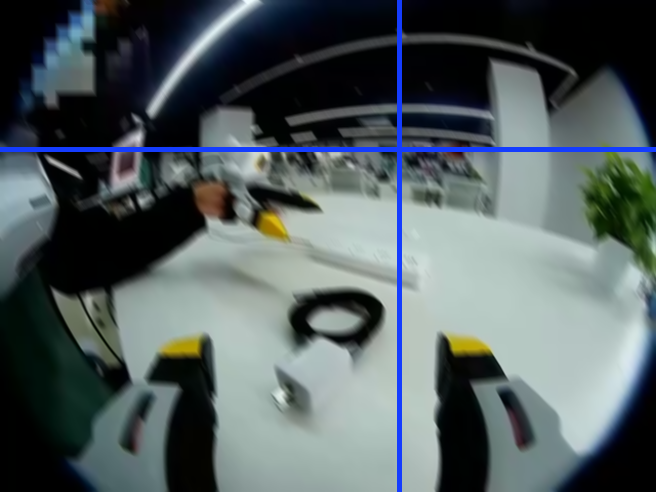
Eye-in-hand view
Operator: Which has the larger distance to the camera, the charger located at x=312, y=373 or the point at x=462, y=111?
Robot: That would be the point at x=462, y=111.
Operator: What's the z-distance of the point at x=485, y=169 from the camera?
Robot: The depth is 4.18 m.
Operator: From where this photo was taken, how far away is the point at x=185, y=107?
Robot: 3.50 m or so.
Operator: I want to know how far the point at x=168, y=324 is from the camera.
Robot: Roughly 0.20 m.
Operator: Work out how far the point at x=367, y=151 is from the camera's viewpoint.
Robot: Estimated at 5.08 m.
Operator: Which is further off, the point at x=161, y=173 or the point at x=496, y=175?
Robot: It's the point at x=161, y=173.
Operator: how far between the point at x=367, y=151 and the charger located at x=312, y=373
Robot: About 5.65 m apart.
